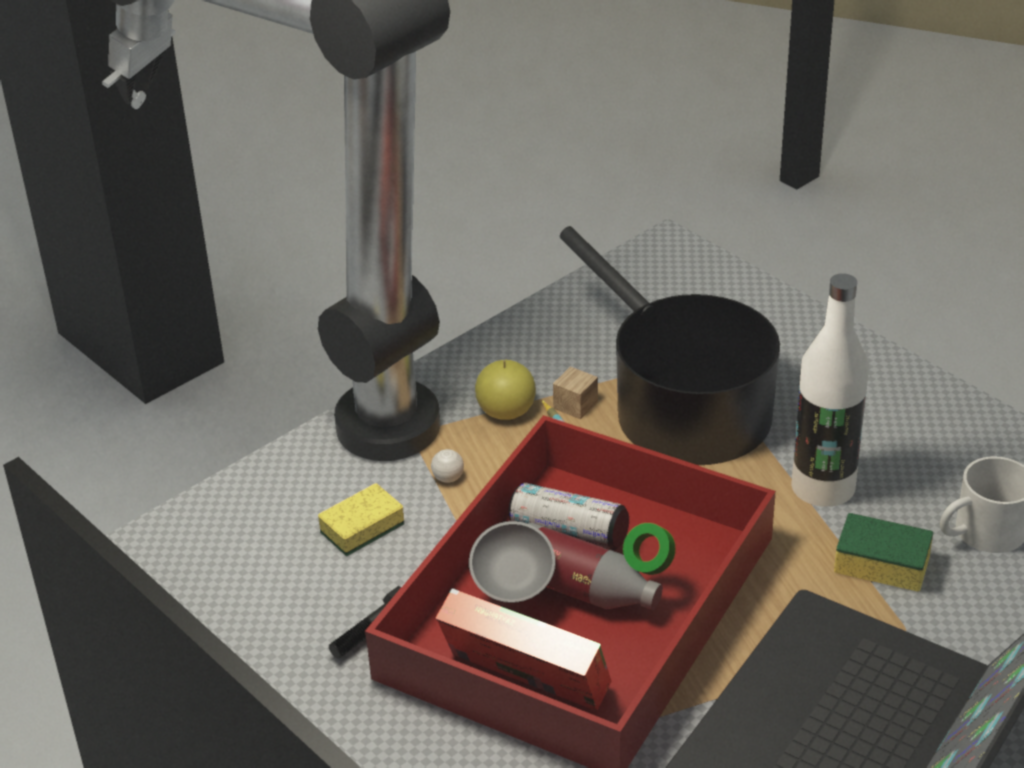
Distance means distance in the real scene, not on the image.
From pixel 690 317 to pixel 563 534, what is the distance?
0.411 meters

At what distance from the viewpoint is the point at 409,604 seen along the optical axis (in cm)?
204.3

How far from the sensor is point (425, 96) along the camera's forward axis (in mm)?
4769

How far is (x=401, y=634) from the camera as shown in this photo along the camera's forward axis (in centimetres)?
204.7

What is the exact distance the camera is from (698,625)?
200.5cm

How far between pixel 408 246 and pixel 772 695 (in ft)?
2.130

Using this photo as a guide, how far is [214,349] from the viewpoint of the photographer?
3888 millimetres

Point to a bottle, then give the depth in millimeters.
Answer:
(597, 574), 2057 millimeters

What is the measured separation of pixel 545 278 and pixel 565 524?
2034 mm

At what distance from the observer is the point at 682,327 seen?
2.390 metres

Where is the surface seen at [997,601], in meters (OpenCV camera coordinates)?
(0.542, 0.243, 2.090)

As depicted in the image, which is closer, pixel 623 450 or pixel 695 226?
pixel 623 450

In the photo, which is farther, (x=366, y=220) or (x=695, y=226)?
(x=695, y=226)

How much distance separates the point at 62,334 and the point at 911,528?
2.368m

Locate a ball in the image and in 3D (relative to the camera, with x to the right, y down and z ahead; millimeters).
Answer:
[447, 466], at (-77, 99, 2245)

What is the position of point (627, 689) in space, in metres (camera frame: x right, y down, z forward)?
(0.123, 0.326, 2.000)

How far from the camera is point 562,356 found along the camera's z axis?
245.9 cm

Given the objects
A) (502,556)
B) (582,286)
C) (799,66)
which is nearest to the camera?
(502,556)

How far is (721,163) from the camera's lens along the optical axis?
14.698ft
